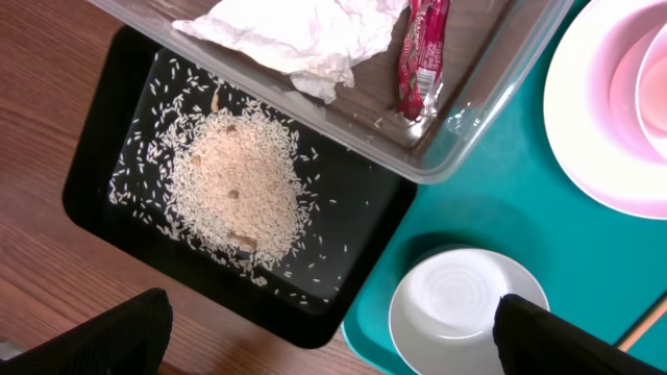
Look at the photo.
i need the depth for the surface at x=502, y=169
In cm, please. The depth is 28.6 cm.
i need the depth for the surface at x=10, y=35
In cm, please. The depth is 31.8 cm.
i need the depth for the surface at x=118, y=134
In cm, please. The depth is 32.0 cm.
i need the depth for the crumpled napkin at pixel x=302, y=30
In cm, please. The depth is 24.1 cm.
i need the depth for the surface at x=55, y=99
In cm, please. The depth is 32.3 cm.
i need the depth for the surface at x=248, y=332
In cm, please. The depth is 34.3 cm.
